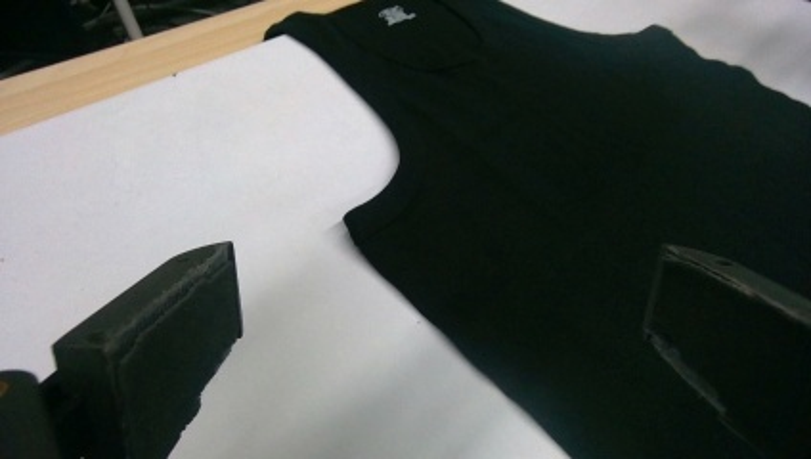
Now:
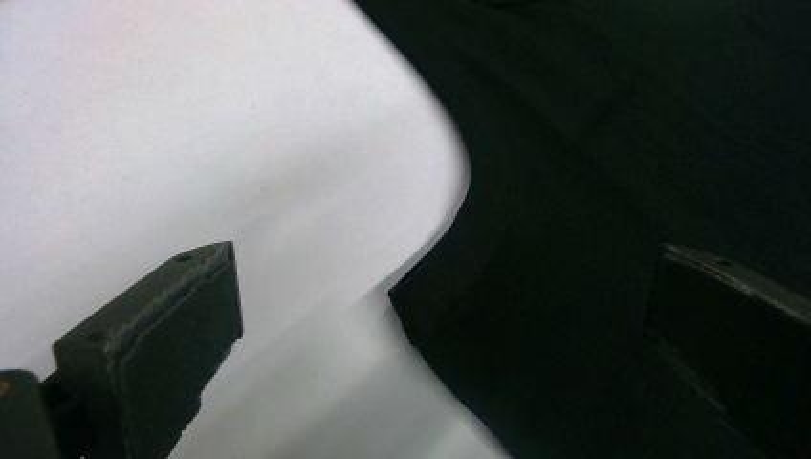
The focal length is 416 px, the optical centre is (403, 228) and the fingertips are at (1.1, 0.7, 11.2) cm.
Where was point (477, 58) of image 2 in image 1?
[412, 101]
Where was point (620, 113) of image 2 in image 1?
[505, 129]
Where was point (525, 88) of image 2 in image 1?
[441, 116]
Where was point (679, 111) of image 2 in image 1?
[547, 127]
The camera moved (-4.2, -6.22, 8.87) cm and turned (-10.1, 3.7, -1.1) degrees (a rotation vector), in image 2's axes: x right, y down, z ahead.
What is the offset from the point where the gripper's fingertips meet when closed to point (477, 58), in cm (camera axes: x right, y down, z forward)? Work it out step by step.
Match in image 1: (412, 101)
Lens distortion: small
Without the rotation = (412, 101) rotated by (10.1, -3.7, 1.1) degrees = (388, 15)
Shift in x = 388 - 477 = -89 px
Pixels from centre = 388 - 403 = -15 px
Depth = (focal length * move right - pixels from centre * move ahead) / shift = (416 * (-4.2) - (-15) * 8.87) / (-89) = (-1747.2 - (-133.05)) / (-89) = -1614.15 / (-89) = 18.1 cm
Right of the camera = (x - centre x) * depth / focal length = (477 - 403) * 18.1 / 416 = 3.2 cm
Down from the camera = (y - centre y) * depth / focal length = (58 - 228) * 18.1 / 416 = -7.4 cm
From the fingertips = (right, down, depth) - fingertips = (3.2, -7.4, 18.1) - (1.1, 0.7, 11.2) = (2.1, -8.1, 6.9) cm
Would closing now pinch that exact spot? no
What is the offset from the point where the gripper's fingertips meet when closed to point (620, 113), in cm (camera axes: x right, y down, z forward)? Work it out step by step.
Match in image 1: (505, 129)
Lens distortion: small
Without the rotation = (505, 129) rotated by (10.1, -3.7, 1.1) degrees = (485, 51)
Shift in x = 485 - 620 = -135 px
Pixels from centre = 485 - 403 = 82 px
Depth = (focal length * move right - pixels from centre * move ahead) / shift = (416 * (-4.2) - 82 * 8.87) / (-135) = (-1747.2 - 727.34) / (-135) = -2474.54 / (-135) = 18.3 cm
Right of the camera = (x - centre x) * depth / focal length = (620 - 403) * 18.3 / 416 = 9.5 cm
Down from the camera = (y - centre y) * depth / focal length = (113 - 228) * 18.3 / 416 = -5.1 cm
From the fingertips = (right, down, depth) - fingertips = (9.5, -5.1, 18.3) - (1.1, 0.7, 11.2) = (8.4, -5.8, 7.1) cm
Would closing now pinch that exact spot? no
